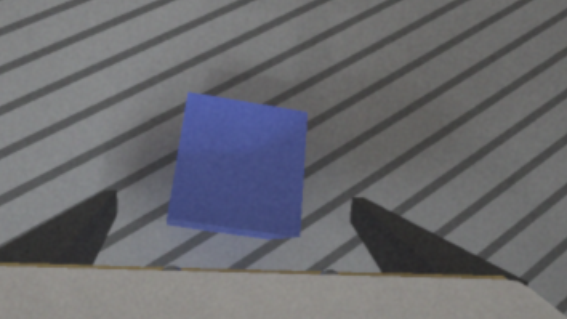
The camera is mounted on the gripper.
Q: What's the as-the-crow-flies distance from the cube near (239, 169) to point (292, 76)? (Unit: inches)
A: The Euclidean distance from the cube near (239, 169) to point (292, 76) measures 3.2 inches.
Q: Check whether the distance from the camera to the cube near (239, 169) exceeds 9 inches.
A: no
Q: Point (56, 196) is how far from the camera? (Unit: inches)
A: From where the picture was taken, point (56, 196) is about 6.1 inches away.
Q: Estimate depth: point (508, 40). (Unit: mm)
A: In this image, the depth of point (508, 40) is roughly 244 millimeters.
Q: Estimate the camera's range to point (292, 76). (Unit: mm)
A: In camera coordinates, point (292, 76) has a depth of 200 millimeters.
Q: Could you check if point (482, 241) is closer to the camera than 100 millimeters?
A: no
